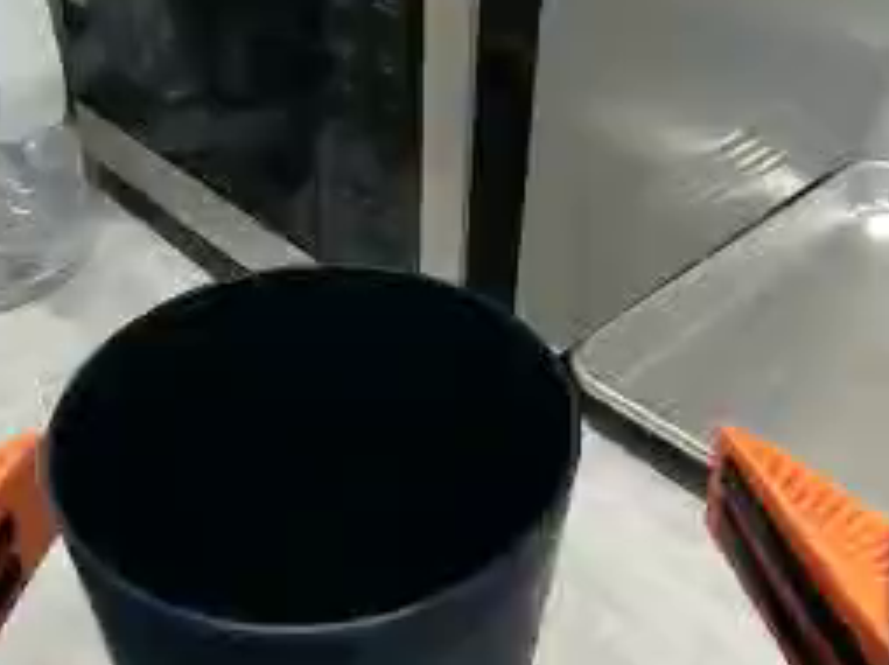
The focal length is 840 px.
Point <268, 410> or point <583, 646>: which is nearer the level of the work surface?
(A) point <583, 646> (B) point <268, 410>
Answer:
(A) point <583, 646>
